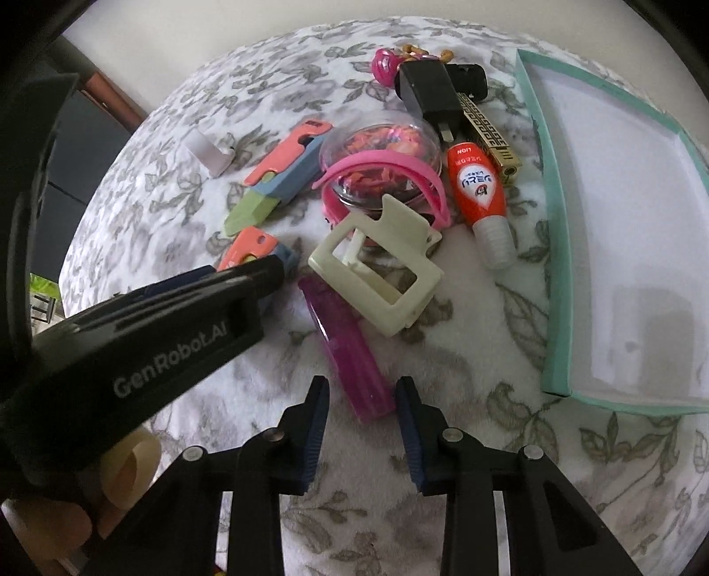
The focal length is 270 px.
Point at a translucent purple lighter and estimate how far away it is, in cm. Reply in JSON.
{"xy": [370, 395], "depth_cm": 11.6}
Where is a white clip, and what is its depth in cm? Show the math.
Position in the image: (402, 231)
Edges: (348, 302), (425, 219)
Span in pixels = √((425 − 348)² + (302 − 219)²) = 113 px
Real span ≈ 4.6 cm
Depth = focal length × real span ÷ span in pixels = 270 × 4.6 ÷ 113 = 11.0 cm
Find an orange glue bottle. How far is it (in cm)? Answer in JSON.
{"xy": [478, 192], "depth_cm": 11.8}
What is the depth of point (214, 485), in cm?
5.8
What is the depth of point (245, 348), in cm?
6.9
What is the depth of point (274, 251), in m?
0.137
